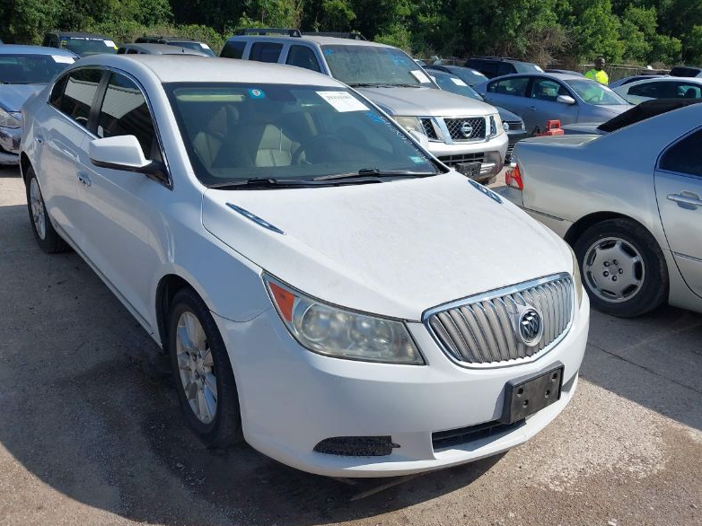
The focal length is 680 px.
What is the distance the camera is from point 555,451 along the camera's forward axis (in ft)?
11.1

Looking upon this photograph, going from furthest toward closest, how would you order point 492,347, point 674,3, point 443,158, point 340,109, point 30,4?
point 674,3 → point 30,4 → point 443,158 → point 340,109 → point 492,347

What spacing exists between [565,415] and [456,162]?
4.96m

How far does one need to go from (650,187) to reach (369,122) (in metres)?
2.01

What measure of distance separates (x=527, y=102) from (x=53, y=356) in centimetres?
1042

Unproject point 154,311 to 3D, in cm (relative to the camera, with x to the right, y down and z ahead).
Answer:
(-101, 25, 349)

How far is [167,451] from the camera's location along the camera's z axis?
127 inches

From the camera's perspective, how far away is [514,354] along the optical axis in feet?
8.99

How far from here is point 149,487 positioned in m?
2.97

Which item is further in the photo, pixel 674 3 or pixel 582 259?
pixel 674 3

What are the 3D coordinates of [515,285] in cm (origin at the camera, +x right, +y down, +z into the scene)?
(69, 10, 285)

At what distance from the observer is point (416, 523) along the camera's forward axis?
2.83 meters

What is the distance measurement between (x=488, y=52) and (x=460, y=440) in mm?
33809

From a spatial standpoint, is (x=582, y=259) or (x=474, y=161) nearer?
(x=582, y=259)

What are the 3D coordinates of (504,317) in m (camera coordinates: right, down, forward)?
(0.62, 0.22, 2.74)

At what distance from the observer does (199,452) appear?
10.6ft

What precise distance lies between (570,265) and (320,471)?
1.54 metres

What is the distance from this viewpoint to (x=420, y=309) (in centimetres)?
260

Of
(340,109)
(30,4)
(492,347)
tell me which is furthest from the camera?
(30,4)

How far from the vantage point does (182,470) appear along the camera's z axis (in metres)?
3.09

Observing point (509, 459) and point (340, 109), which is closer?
point (509, 459)

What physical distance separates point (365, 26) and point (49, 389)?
3287 centimetres

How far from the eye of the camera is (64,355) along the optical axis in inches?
161
